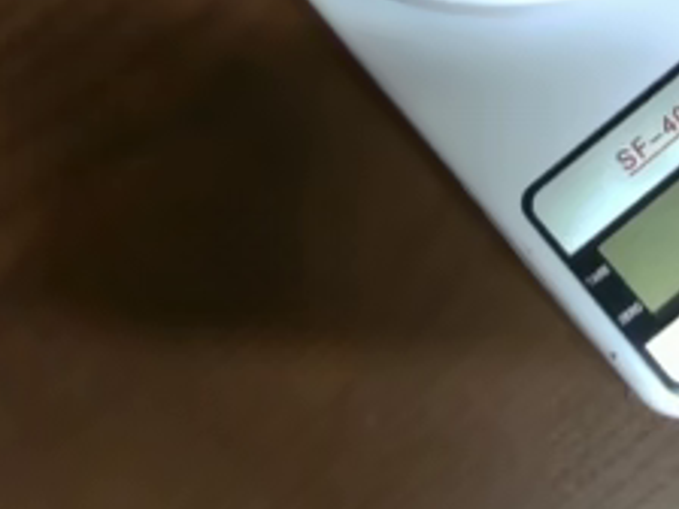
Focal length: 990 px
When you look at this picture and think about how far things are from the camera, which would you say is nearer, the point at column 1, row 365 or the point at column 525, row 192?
The point at column 525, row 192.
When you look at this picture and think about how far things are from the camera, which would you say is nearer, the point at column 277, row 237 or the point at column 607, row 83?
The point at column 607, row 83.
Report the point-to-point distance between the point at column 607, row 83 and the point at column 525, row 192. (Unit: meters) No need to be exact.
0.03 metres.
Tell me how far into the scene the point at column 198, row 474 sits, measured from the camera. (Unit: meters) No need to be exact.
0.24 metres.
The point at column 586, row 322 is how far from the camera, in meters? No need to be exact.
0.21 metres.
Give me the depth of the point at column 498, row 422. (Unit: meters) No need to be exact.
0.23 metres.
